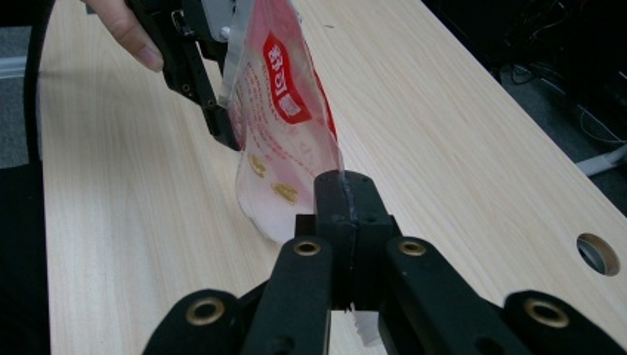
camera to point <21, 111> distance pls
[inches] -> 39.1 inches
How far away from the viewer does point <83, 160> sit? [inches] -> 12.1 inches
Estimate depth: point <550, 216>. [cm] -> 37.6 centimetres
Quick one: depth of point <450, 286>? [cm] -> 6.0 centimetres
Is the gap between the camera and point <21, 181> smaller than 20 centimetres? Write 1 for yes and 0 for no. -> 0
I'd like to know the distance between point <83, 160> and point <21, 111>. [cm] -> 98.8 centimetres
